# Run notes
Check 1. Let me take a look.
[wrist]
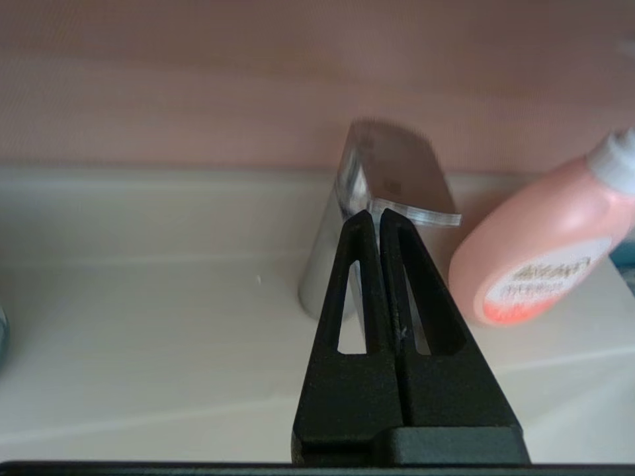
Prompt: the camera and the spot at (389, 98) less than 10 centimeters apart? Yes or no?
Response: No

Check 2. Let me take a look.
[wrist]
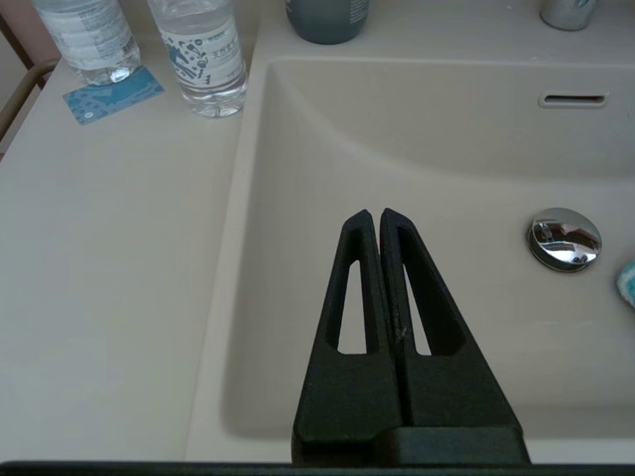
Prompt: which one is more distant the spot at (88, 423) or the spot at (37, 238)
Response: The spot at (37, 238)

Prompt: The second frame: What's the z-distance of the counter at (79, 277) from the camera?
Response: 33.4 centimeters

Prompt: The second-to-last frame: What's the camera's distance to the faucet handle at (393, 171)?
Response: 18.8 centimeters

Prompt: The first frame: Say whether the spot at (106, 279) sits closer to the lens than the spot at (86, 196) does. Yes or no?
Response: No

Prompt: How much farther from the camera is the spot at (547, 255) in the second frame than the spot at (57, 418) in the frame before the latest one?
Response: 14.0 centimeters

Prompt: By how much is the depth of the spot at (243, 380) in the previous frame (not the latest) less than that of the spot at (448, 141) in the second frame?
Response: 14.4 centimeters

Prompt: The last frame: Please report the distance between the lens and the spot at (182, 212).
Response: 36.7 centimeters

